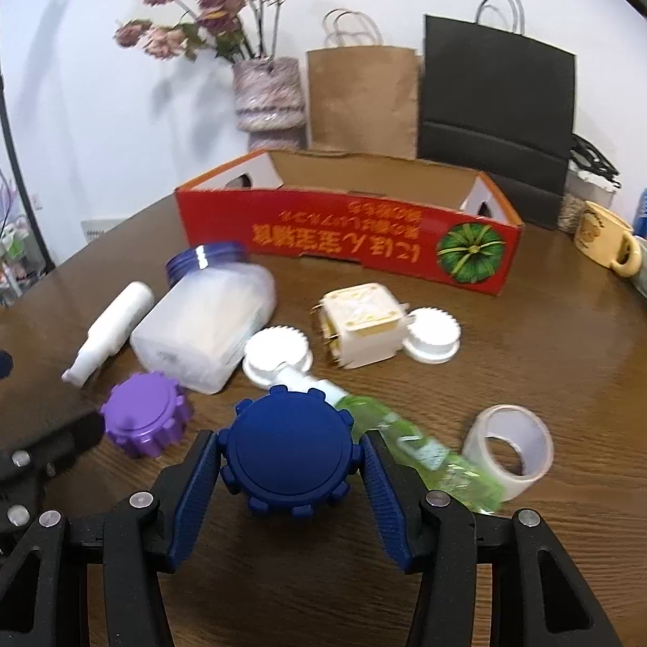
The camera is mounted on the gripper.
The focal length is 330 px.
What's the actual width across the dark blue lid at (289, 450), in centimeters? 5.0 cm
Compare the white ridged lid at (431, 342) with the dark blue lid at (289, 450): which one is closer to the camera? The dark blue lid
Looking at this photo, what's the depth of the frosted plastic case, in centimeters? 17.8 cm
